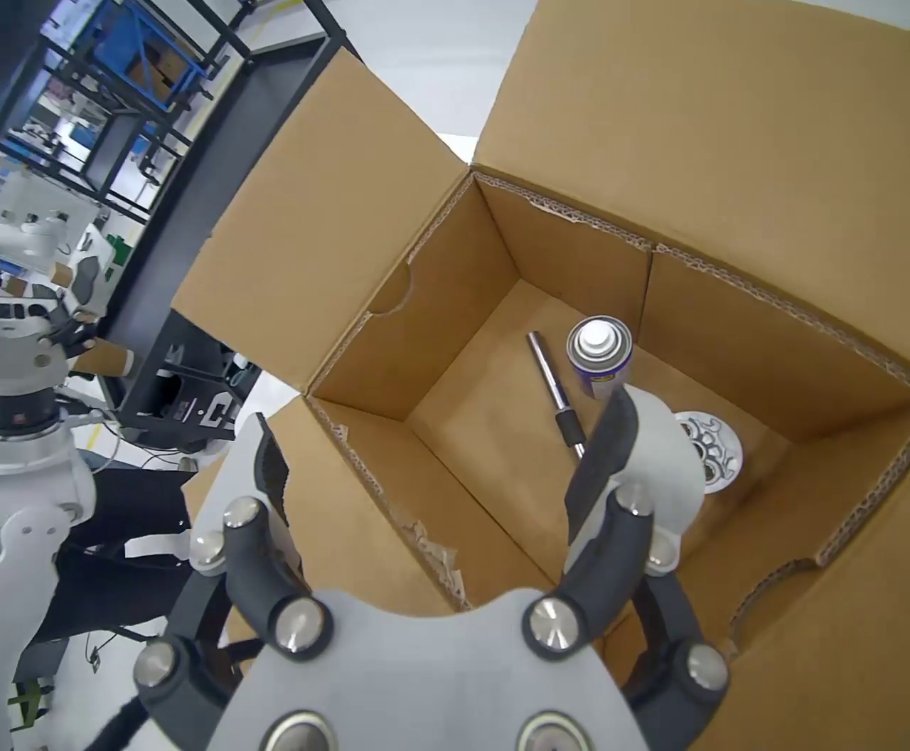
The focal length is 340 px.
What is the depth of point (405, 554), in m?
0.208
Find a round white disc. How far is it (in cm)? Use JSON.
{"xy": [711, 443], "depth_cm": 23.3}
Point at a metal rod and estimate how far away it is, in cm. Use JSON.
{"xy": [559, 397], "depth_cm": 33.0}
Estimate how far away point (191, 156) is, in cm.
66.6
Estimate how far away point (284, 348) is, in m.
0.275
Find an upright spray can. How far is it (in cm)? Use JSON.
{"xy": [599, 356], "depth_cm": 24.0}
